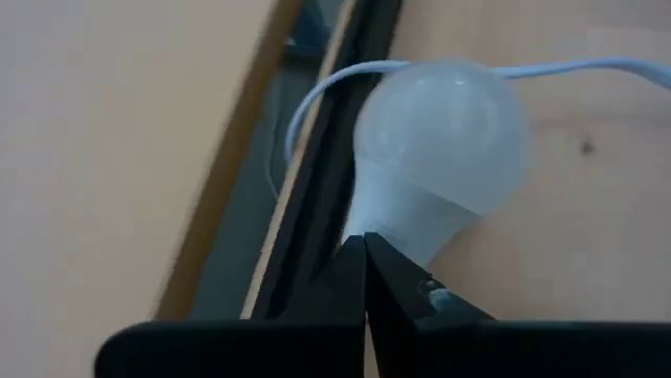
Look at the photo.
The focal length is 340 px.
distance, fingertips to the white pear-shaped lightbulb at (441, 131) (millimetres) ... 44
